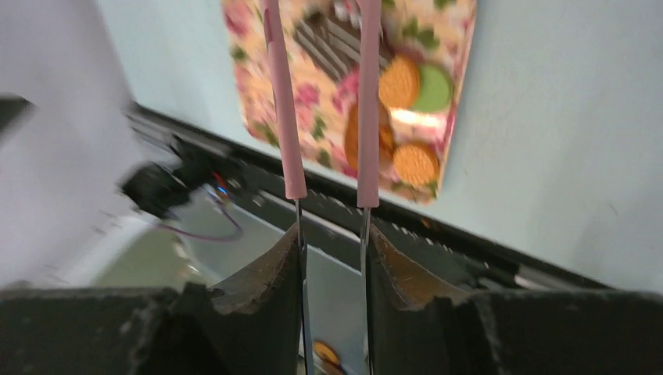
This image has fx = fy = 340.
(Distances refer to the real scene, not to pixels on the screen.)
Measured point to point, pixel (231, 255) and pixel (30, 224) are 0.424 metres apart.
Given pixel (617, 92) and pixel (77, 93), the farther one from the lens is pixel (77, 93).
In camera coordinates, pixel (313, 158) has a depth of 0.447 metres.
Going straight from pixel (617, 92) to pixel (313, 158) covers 0.312 metres.
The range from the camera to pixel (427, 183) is 0.361 metres.
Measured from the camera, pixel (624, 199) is 0.263 metres away.
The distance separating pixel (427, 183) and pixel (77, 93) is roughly 0.751 metres.
